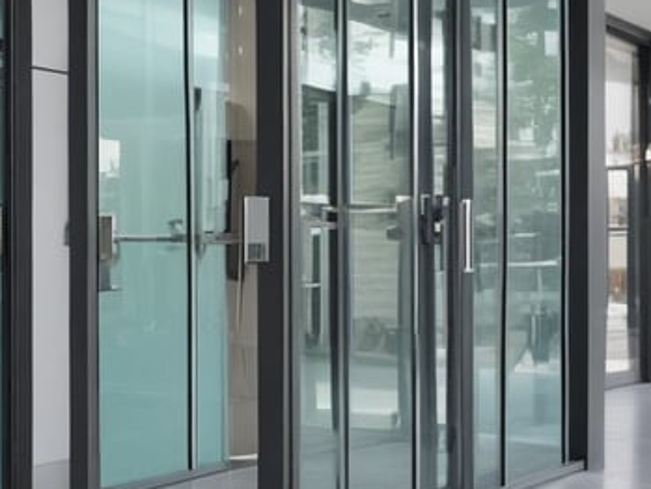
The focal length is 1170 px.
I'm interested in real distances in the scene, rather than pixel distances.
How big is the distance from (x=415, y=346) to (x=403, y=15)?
4.48 feet

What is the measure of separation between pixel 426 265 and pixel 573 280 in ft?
4.56

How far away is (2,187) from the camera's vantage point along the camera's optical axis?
15.0ft

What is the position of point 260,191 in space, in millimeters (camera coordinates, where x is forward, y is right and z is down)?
(3793, -213, -173)

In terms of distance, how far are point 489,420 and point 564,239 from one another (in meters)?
1.18

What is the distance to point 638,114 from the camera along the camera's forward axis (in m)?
11.0

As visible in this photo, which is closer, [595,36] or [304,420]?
[304,420]

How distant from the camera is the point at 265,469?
150 inches

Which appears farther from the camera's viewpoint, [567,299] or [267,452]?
[567,299]

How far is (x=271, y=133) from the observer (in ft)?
12.4

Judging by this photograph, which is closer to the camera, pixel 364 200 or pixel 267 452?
pixel 267 452

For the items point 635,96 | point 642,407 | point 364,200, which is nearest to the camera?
point 364,200

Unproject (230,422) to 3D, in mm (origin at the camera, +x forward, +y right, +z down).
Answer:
(6219, -508, 951)

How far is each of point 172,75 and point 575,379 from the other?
2.58 meters

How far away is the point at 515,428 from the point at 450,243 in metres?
1.07

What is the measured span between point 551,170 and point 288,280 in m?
2.69

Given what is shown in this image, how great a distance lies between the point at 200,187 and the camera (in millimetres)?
6036

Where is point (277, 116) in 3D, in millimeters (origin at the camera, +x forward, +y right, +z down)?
(3778, -157, -415)

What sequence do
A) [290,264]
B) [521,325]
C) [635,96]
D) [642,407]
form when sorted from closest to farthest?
1. [290,264]
2. [521,325]
3. [642,407]
4. [635,96]

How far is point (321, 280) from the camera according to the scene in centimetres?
427

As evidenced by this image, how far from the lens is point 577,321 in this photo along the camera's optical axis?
6.09 metres

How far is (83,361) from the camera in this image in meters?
3.80

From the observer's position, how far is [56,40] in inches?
206
